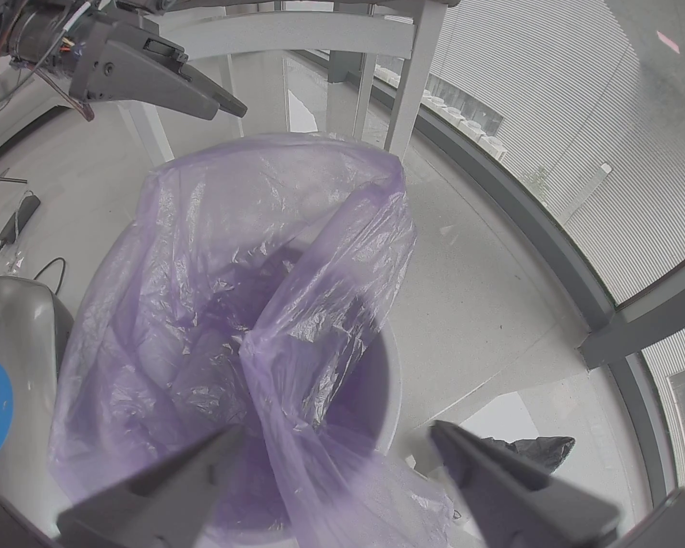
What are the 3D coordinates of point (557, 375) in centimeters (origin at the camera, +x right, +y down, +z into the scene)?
(44.7, 19.5, 39.2)

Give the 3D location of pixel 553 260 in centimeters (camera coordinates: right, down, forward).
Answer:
(55.3, -4.7, 54.2)

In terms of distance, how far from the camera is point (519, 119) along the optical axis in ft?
1.834

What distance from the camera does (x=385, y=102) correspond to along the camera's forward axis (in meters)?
0.939

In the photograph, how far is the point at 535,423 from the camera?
1.112ft

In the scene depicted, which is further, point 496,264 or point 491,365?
point 496,264

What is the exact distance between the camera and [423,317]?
0.440m

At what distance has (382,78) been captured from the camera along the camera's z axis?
1.022 m

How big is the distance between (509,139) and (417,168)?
300 millimetres

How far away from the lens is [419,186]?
0.656m

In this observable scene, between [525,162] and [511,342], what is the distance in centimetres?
52.6

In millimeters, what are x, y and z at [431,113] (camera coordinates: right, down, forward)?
(332, -603, 830)

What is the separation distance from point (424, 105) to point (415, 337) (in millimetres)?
909

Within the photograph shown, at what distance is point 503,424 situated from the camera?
340 mm

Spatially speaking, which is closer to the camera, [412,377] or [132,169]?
[412,377]

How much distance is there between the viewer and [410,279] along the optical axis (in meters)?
0.485

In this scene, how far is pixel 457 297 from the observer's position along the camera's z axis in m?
0.471

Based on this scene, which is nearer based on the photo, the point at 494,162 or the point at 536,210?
the point at 536,210

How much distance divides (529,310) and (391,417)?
0.504 metres

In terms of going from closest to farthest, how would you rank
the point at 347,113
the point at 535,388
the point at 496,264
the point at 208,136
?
the point at 535,388, the point at 496,264, the point at 208,136, the point at 347,113

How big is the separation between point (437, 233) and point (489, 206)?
0.779 ft

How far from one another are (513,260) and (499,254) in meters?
0.041

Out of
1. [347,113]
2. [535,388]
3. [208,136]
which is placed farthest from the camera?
[347,113]
